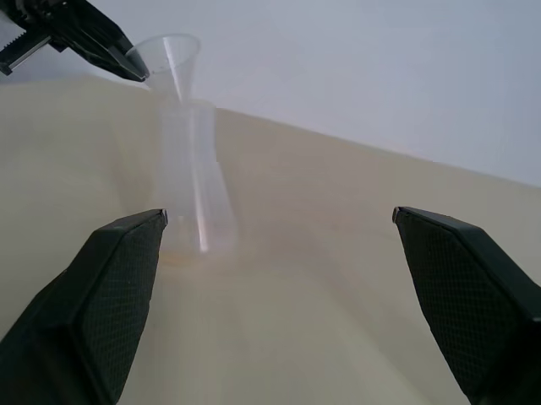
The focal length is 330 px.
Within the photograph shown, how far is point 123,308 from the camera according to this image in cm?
7.0

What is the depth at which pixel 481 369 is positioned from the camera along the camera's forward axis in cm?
6.3

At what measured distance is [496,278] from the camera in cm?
6.1

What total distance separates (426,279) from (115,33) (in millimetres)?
244

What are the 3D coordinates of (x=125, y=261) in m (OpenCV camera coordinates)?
(-0.030, 0.013, 0.071)

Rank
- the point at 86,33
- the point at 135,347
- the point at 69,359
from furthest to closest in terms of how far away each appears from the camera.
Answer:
the point at 86,33
the point at 135,347
the point at 69,359

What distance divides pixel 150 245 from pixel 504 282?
79mm

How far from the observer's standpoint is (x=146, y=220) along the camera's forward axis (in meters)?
0.086

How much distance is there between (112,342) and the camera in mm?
65

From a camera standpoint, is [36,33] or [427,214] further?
[36,33]

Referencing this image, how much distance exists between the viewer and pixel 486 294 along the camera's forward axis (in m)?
0.062

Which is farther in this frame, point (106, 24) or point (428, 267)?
point (106, 24)

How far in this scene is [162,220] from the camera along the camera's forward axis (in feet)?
0.329

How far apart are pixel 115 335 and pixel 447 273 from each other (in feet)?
0.234

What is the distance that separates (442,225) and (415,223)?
12 mm

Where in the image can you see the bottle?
[192, 181]

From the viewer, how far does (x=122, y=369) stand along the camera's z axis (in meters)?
0.070

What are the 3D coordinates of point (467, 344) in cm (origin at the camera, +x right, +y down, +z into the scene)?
(4.1, 2.9, 6.7)
